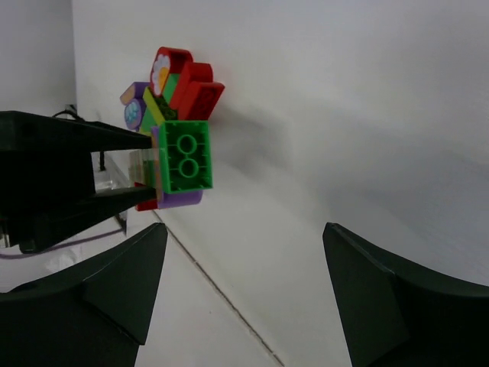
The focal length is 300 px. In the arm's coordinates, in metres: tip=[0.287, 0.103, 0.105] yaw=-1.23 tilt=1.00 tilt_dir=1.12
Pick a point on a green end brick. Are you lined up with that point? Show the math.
Green end brick: pixel (184, 139)
Going straight down, the gripper lands at: (362, 191)
Offset right in the picture ≈ -0.076 m
Offset up in the picture ≈ 0.041 m
Picture right, in the arm's axes = (cos(yaw), sin(yaw)) = (cos(-1.23), sin(-1.23)) = (0.334, -0.942)
Picture up, in the arm's axes = (-sin(yaw), cos(yaw)) = (0.942, 0.334)
Move = offset right · picture right + offset up · picture up = -0.076 · (0.334, -0.942) + 0.041 · (0.942, 0.334) = (0.013, 0.085) m
New position = tip + move = (0.287, 0.103) + (0.013, 0.085) = (0.300, 0.188) m
Distance to move = √(0.013² + 0.085²) = 0.086 m
Lined up (within 0.02 m)? 0.086 ≥ 0.02, so no
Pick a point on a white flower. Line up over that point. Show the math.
White flower: pixel (160, 72)
Going straight down, the gripper lands at: (362, 191)
Offset right in the picture ≈ -0.247 m
Offset up in the picture ≈ 0.111 m
Picture right, in the arm's axes = (cos(yaw), sin(yaw)) = (cos(-1.23), sin(-1.23)) = (0.334, -0.942)
Picture up, in the arm's axes = (-sin(yaw), cos(yaw)) = (0.942, 0.334)
Move = offset right · picture right + offset up · picture up = -0.247 · (0.334, -0.942) + 0.111 · (0.942, 0.334) = (0.022, 0.270) m
New position = tip + move = (0.287, 0.103) + (0.022, 0.270) = (0.309, 0.373) m
Distance to move = √(0.022² + 0.270²) = 0.271 m
Lined up before moving (within 0.02 m)? 0.271 ≥ 0.02, so no
